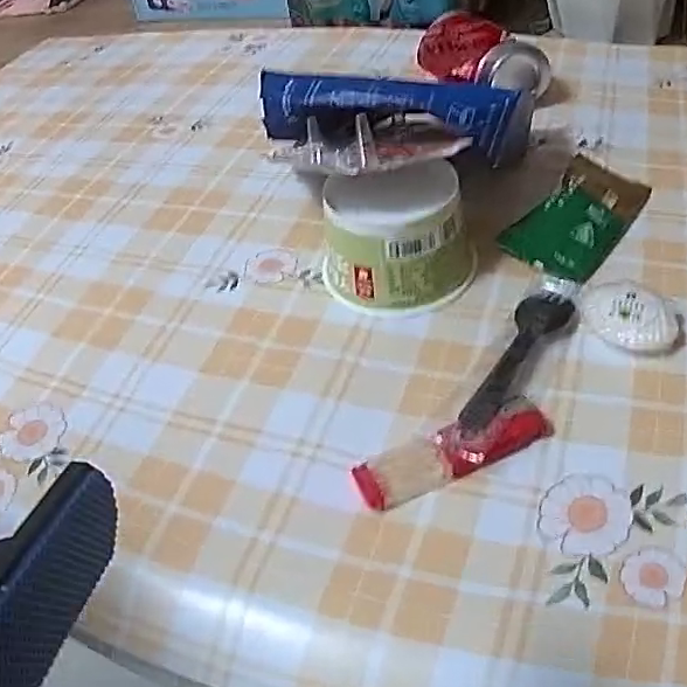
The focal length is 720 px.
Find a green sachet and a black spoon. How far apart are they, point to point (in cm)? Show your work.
Green sachet: at (570, 234), depth ≈ 39.9 cm
Black spoon: at (545, 313), depth ≈ 35.7 cm
Offset across the image ≈ 4.8 cm
Depth offset = 39.9 − 35.7 = 4.2 cm
Straight-line distance = √(offset across the image² + depth offset²) = √(4.8² + 4.2²) = 6.4 cm
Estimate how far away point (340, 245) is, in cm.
36.8
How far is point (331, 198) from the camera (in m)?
0.370
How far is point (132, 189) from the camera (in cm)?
49.8
